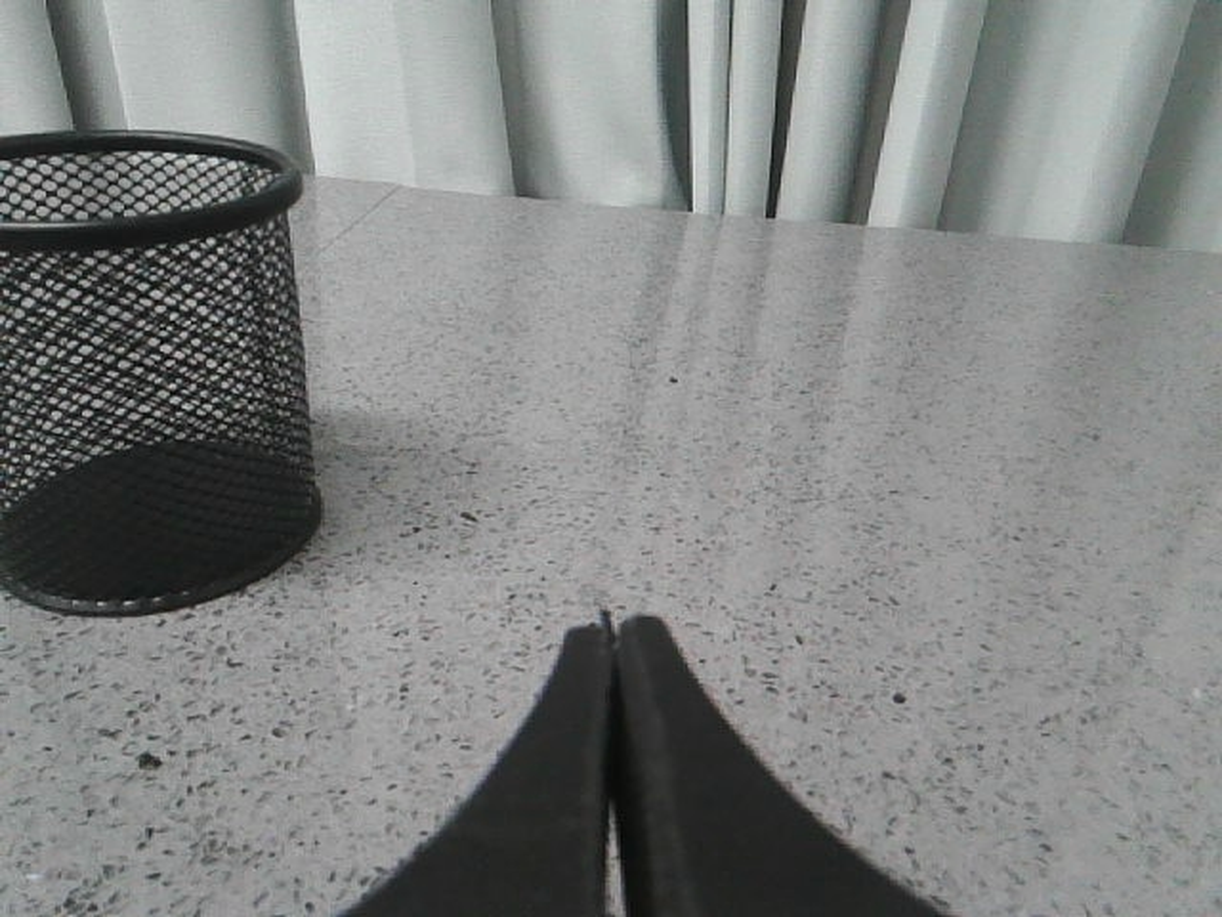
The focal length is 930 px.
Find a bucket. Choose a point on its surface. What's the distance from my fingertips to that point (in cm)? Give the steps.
Where the fingertips would meet: pixel (623, 692), depth ≈ 11.7 cm
Bucket: pixel (151, 365), depth ≈ 19.9 cm
Ahead = object depth - fingertip depth = 19.9 - 11.7 = 8.2 cm
Right of the fingertips ≈ -9.9 cm
Down from the fingertips ≈ -4.7 cm
Total distance = √(ahead² + right² + down²) = √(8.2² + (-9.9)² + (-4.7)²) = 13.7 cm
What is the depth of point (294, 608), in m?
0.23
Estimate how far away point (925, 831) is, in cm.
18.4
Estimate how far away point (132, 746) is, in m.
0.19
